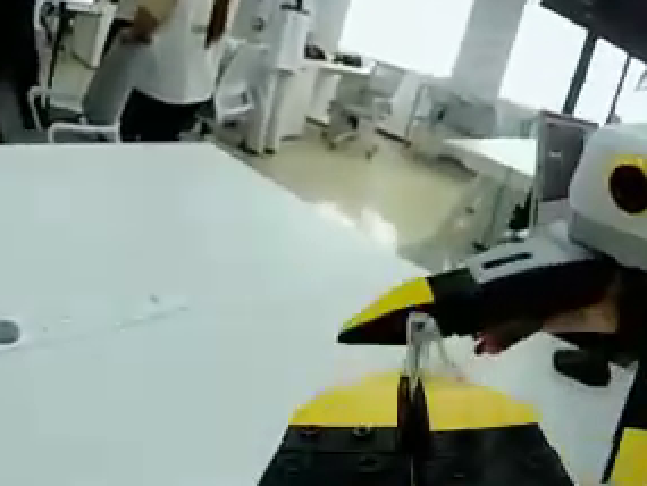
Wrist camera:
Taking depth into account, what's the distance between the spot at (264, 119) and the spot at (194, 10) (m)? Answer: 1.94 m
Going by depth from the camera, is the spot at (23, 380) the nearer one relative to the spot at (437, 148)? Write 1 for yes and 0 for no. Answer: 1
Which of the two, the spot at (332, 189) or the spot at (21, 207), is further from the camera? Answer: The spot at (332, 189)
